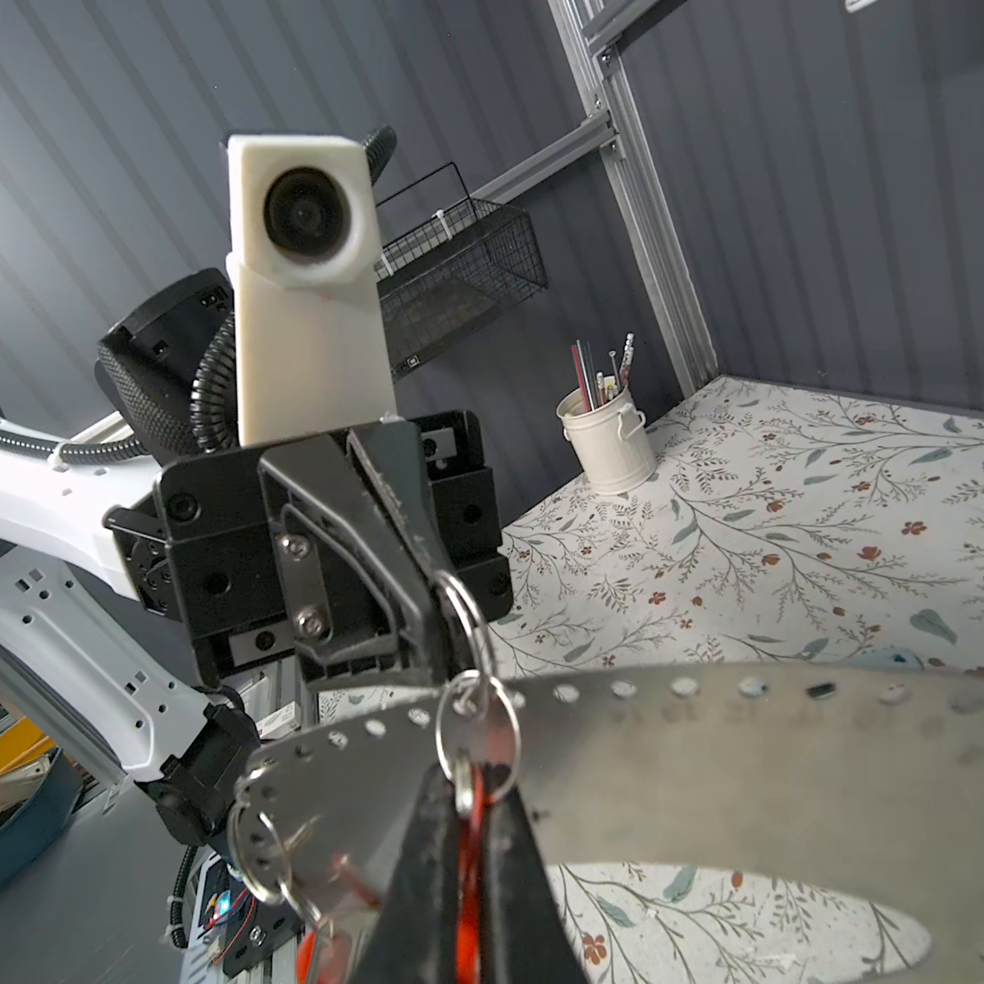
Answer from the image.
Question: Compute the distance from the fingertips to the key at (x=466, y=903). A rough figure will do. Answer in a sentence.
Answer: That's about 0.03 metres.

